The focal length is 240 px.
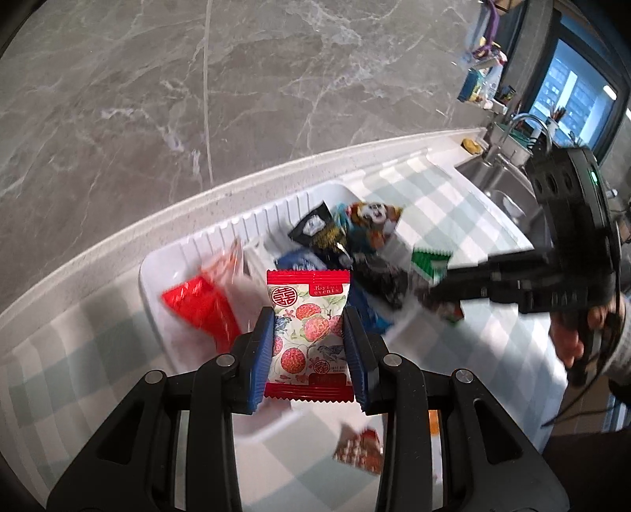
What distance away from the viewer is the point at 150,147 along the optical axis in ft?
0.501

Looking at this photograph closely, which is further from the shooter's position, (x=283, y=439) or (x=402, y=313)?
(x=402, y=313)

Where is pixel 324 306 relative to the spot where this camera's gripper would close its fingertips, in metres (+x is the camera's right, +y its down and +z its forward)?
(0.008, -0.009, -0.015)

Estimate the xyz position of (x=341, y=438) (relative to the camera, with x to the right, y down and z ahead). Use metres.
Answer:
(0.029, 0.161, 0.165)

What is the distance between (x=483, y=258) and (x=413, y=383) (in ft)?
1.237

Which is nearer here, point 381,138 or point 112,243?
point 112,243

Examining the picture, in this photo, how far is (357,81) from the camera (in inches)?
9.36

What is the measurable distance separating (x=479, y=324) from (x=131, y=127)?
42.6cm

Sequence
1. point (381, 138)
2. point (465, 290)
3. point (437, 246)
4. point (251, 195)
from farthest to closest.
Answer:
point (381, 138) > point (437, 246) > point (251, 195) > point (465, 290)

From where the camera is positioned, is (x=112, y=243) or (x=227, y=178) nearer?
(x=112, y=243)

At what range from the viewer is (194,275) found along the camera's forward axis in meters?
0.233

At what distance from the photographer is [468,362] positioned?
22.2cm

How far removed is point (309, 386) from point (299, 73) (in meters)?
0.252

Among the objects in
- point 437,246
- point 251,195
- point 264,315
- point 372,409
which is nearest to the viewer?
point 372,409

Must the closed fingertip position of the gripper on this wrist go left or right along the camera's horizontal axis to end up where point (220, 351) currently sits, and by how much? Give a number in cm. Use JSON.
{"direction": "left", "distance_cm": 6.4}

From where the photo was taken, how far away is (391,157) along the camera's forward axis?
0.403 metres

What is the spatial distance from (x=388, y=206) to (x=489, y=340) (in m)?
0.227

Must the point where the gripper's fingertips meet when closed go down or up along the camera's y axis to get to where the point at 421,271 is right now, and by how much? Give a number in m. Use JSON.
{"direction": "up", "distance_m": 0.023}

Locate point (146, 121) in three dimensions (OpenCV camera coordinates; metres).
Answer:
(-0.123, -0.099, 0.134)

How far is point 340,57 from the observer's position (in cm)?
19.6

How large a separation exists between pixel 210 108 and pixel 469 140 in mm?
890

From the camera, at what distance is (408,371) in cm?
7.0

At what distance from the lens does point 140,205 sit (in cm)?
18.3

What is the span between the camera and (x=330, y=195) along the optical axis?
316 mm

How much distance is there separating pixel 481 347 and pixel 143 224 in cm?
40.8

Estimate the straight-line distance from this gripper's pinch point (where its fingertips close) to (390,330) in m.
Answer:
0.113

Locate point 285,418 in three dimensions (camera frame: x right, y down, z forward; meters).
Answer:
(-0.016, 0.121, 0.149)
